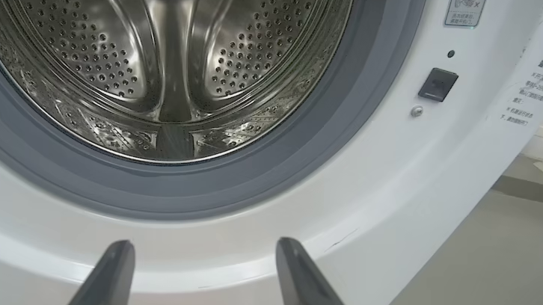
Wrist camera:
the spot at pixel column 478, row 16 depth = 0.28 m
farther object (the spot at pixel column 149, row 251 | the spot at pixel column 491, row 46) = the spot at pixel column 149, row 251
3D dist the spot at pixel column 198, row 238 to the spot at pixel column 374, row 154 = 0.17 m
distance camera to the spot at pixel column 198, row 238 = 0.34 m
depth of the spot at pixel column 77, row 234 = 0.30 m
